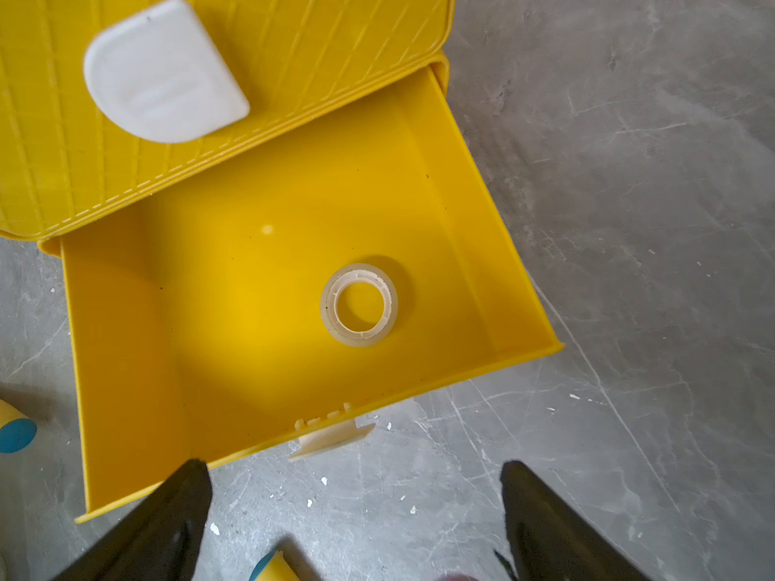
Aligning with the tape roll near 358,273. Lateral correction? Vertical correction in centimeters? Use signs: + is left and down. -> (-0.5, -1.6)
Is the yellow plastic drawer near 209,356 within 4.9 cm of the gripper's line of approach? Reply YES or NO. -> NO
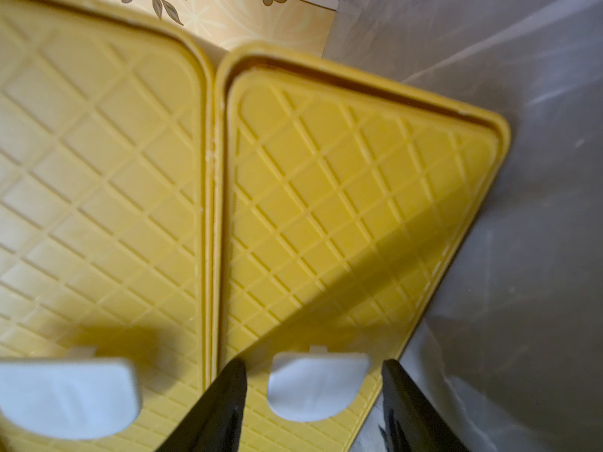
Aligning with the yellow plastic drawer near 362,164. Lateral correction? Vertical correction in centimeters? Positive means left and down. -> (-1.3, -7.3)
